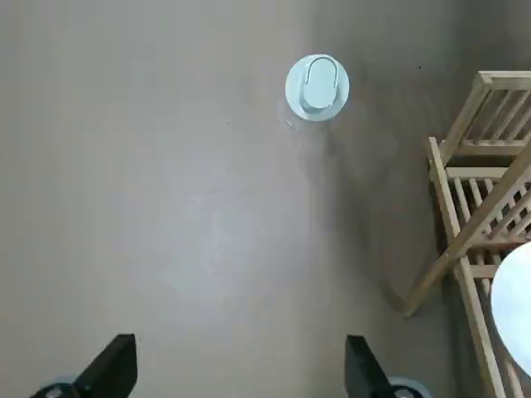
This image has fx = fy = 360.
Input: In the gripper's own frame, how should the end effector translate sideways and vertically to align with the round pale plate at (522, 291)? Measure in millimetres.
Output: 314 right, 61 down
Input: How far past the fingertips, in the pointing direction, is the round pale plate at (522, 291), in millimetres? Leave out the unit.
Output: 264
